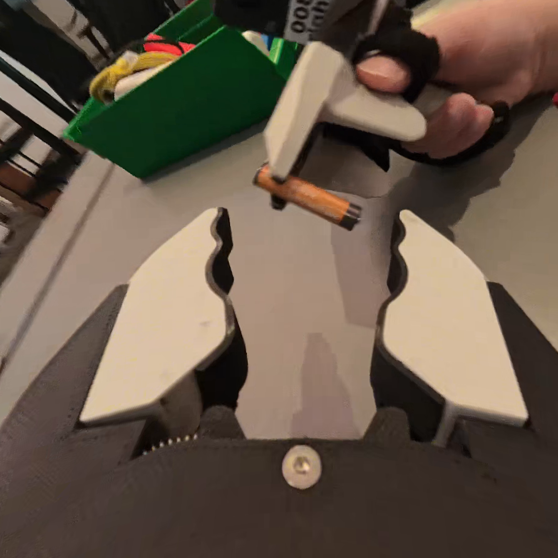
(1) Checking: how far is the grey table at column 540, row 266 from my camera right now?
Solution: Roughly 14.8 cm from the viewpoint.
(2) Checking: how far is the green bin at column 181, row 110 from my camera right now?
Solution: Roughly 36.9 cm from the viewpoint.
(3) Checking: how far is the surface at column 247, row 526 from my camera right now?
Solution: Roughly 4.9 cm from the viewpoint.
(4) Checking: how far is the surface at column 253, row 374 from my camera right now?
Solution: Roughly 22.3 cm from the viewpoint.
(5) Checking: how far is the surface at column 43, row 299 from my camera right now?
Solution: Roughly 47.7 cm from the viewpoint.
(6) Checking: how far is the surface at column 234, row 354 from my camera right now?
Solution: Roughly 7.7 cm from the viewpoint.
